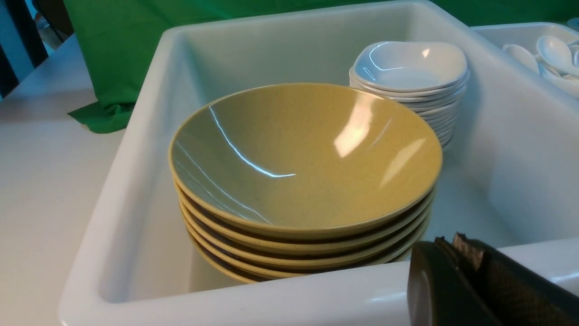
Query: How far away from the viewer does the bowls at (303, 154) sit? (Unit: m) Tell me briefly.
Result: The camera is separated from the bowls at (303, 154) by 0.434 meters.
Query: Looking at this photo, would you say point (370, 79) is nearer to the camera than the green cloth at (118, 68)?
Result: yep
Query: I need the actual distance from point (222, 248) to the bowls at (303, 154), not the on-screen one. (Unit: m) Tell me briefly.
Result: Point (222, 248) and the bowls at (303, 154) sit about 0.164 meters from each other.
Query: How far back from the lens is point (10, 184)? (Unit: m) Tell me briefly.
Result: Point (10, 184) appears at a camera distance of 0.583 meters.
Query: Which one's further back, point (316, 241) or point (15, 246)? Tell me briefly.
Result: Between point (316, 241) and point (15, 246), the more distant from the lens is point (15, 246).
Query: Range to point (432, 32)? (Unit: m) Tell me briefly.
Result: Point (432, 32) sits 0.582 meters from the camera.
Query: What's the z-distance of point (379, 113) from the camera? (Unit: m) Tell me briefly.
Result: Point (379, 113) has a depth from the camera of 0.404 meters.
